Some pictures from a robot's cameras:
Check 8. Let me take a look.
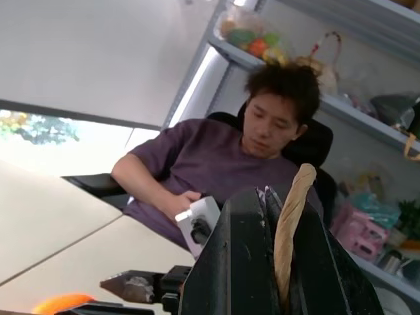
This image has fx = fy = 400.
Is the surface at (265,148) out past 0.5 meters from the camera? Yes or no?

Yes

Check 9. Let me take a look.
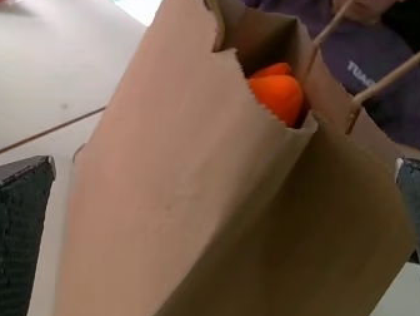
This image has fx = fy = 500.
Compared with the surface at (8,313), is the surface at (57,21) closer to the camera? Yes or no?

No

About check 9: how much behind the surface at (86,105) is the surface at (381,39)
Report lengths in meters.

0.702 meters

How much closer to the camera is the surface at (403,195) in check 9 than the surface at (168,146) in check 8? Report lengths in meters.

0.987 meters

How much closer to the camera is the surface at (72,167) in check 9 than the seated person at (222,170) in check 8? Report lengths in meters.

0.728 meters

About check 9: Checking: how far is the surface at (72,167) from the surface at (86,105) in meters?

0.106 meters

